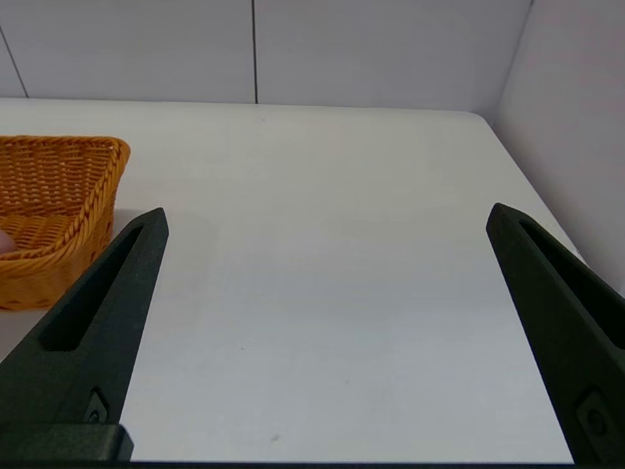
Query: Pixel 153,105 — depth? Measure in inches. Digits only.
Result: 26.5
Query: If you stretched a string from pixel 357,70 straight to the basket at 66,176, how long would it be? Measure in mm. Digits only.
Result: 447
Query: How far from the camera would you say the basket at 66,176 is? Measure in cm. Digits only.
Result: 40.0
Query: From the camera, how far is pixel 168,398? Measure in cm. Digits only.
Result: 26.9
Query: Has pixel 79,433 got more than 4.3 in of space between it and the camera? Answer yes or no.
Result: No.
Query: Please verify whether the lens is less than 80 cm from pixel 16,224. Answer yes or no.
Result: Yes.
